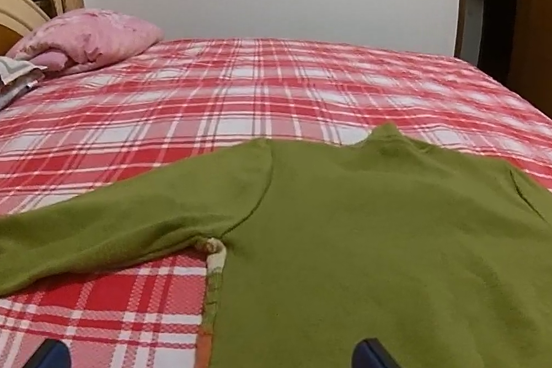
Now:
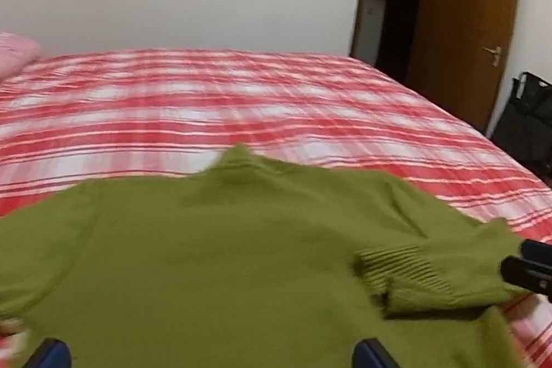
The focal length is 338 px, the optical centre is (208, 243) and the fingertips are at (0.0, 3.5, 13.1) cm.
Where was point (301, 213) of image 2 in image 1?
[443, 185]
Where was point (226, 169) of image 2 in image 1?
[380, 142]
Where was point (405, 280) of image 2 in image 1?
[529, 249]
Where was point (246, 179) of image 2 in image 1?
[396, 152]
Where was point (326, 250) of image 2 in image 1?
[466, 217]
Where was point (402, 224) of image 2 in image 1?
[524, 204]
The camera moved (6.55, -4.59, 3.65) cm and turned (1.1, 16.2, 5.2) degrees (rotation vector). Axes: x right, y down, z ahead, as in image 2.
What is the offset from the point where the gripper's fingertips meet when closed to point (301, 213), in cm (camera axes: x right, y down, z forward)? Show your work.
Same point in image 1: (443, 185)
Lens distortion: too large to triangulate
Depth: about 29.8 cm
Right of the camera: about 8.5 cm
Down from the camera: about -2.7 cm
Offset = (right, down, depth) - fingertips = (8.5, -2.7, 29.8) - (0.0, 3.5, 13.1) = (8.5, -6.2, 16.7) cm
Between the fingers? no
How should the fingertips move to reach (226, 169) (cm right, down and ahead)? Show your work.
Same point in image 1: (380, 142)
Lens distortion: too large to triangulate
Depth: about 35.0 cm
Right of the camera: about 1.9 cm
Down from the camera: about -7.9 cm
Offset = (right, down, depth) - fingertips = (1.9, -7.9, 35.0) - (0.0, 3.5, 13.1) = (1.9, -11.4, 21.9) cm
Between the fingers? no
